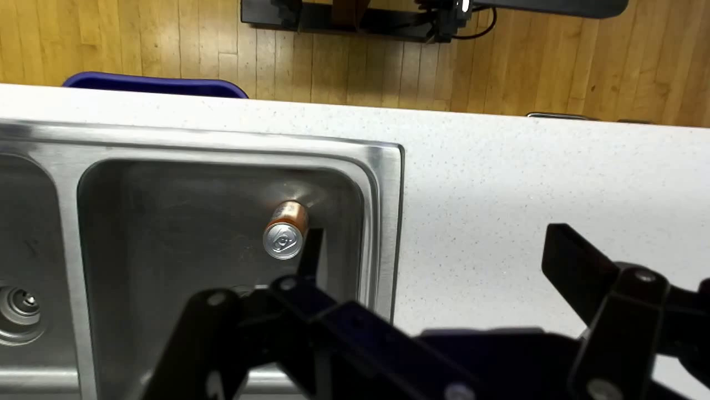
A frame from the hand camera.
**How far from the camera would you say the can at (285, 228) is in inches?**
22.7

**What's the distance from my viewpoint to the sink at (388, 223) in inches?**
21.1

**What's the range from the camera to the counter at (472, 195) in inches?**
21.5

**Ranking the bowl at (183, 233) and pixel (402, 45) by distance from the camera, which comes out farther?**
pixel (402, 45)

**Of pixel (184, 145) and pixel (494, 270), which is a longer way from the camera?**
pixel (494, 270)

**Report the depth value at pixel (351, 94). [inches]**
54.2

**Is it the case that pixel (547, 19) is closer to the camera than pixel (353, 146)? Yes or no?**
no

